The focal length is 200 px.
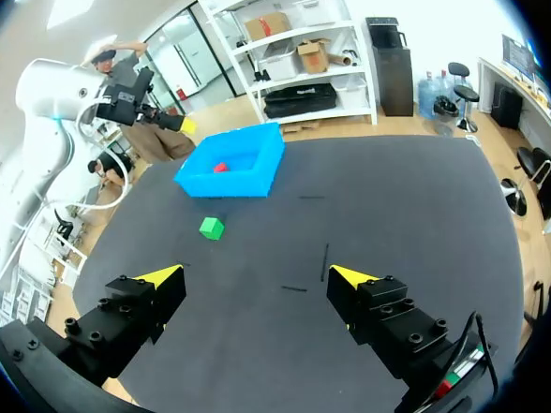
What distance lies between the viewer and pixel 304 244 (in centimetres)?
29.7

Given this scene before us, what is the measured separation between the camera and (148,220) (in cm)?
48.0

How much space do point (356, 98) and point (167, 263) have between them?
70.58 inches

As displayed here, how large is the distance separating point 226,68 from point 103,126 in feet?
8.68

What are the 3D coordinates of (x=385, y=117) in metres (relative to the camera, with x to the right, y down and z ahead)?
(1.079, -0.844, 1.564)

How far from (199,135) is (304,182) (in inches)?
104.23

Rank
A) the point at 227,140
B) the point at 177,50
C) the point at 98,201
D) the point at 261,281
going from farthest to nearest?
the point at 177,50 > the point at 98,201 > the point at 227,140 > the point at 261,281

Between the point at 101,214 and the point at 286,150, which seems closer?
the point at 286,150

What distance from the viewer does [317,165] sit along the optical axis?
1.308 feet

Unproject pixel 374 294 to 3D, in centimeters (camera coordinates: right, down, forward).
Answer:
(4.0, 3.6, 6.7)

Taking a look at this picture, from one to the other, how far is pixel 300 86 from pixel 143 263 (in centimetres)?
201.9

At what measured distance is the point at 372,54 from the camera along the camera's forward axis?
1.29 meters

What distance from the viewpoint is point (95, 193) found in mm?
2101

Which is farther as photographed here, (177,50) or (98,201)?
(177,50)

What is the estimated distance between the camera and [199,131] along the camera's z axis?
8.728 feet

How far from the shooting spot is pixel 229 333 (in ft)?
0.78

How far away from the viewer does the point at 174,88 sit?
3.26 m

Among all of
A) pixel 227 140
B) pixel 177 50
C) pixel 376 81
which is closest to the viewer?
pixel 227 140

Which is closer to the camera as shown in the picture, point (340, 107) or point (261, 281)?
point (261, 281)

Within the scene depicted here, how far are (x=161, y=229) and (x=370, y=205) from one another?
0.46 metres

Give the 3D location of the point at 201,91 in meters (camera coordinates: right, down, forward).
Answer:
(-1.474, -2.330, 3.310)

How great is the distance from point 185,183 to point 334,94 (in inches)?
67.26

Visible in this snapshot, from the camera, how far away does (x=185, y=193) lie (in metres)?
0.50
